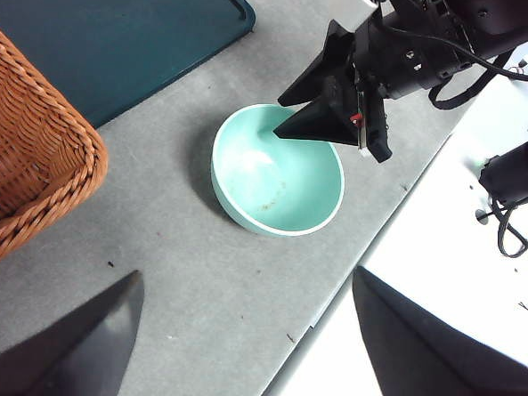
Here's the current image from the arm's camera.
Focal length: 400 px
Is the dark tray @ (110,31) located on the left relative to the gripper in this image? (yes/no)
yes
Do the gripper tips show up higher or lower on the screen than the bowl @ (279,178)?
In the shot, the gripper tips appear lower than the bowl @ (279,178).
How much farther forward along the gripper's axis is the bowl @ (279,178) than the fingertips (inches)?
10.6 in forward.
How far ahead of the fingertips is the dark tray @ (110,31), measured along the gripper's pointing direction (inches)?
12.2 in forward.
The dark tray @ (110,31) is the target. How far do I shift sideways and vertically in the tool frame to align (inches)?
Go 5.3 in left and 2.8 in up.
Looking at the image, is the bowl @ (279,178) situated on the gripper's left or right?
I'd say right.
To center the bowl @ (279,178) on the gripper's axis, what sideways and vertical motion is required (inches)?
It's 1.1 in right and 2.5 in down in the gripper's frame.
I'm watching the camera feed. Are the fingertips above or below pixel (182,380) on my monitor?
In the photo, the fingertips are above pixel (182,380).
